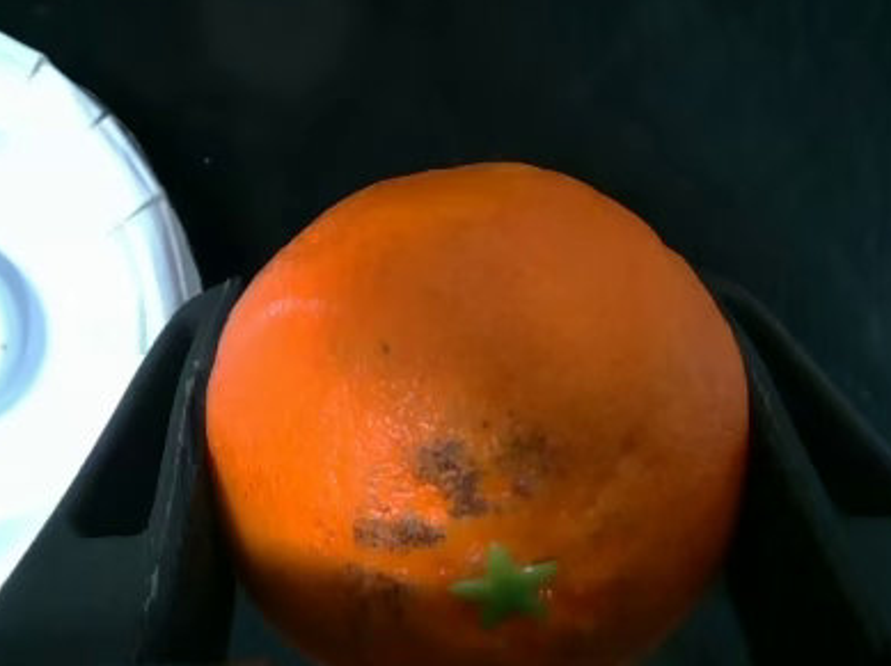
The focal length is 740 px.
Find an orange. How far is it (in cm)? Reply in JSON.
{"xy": [479, 385], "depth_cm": 7.1}
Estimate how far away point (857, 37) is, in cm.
20.7
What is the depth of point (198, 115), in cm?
14.8
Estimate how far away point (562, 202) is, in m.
0.084
